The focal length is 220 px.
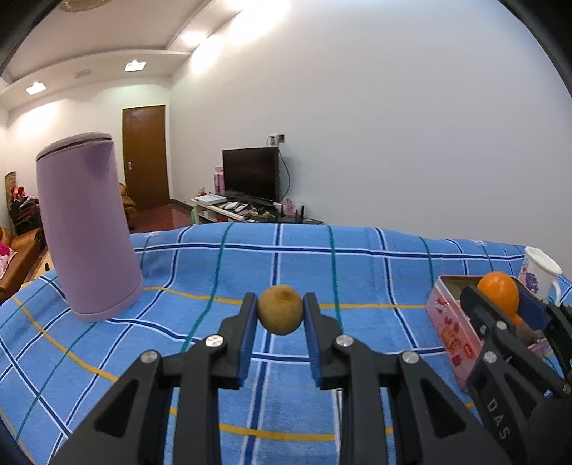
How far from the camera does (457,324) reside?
16.3 cm

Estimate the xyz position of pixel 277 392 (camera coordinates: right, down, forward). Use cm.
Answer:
(-0.2, 12.1, 15.1)

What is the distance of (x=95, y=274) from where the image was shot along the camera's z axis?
0.196 m

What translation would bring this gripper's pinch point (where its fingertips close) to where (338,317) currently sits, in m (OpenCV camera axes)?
(0.068, 0.049, 0.108)

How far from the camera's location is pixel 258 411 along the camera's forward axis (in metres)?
0.134

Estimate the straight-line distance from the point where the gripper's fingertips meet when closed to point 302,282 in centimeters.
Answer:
14.9

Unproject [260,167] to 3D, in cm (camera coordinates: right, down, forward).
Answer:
(-15.8, -63.9, 171.4)

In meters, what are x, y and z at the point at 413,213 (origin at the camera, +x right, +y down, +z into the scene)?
(0.798, -0.190, 1.119)

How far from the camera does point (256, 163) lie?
68.32 inches

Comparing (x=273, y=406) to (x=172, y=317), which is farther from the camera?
(x=172, y=317)

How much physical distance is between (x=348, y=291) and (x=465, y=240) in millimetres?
264

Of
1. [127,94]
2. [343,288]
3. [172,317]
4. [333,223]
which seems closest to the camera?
[172,317]

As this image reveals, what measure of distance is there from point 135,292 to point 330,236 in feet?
0.965

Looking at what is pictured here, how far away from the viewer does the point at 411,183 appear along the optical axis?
42.37 inches

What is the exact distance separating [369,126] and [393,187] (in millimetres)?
409

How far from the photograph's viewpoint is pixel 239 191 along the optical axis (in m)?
2.007

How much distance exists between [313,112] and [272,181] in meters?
0.626

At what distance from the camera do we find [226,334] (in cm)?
8.4

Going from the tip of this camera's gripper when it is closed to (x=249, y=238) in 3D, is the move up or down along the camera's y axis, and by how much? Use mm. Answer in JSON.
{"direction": "up", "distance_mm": 44}

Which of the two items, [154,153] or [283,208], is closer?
[283,208]

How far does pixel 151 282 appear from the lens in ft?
0.967

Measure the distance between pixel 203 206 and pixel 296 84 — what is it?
1537 mm

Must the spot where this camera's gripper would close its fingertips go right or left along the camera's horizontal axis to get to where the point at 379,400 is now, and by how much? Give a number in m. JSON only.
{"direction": "right", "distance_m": 0.030}

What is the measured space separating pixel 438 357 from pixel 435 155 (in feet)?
3.929

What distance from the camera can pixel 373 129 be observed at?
1.135m

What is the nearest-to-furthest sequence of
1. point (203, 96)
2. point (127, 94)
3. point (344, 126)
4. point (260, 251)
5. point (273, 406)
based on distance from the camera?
point (273, 406), point (260, 251), point (344, 126), point (203, 96), point (127, 94)
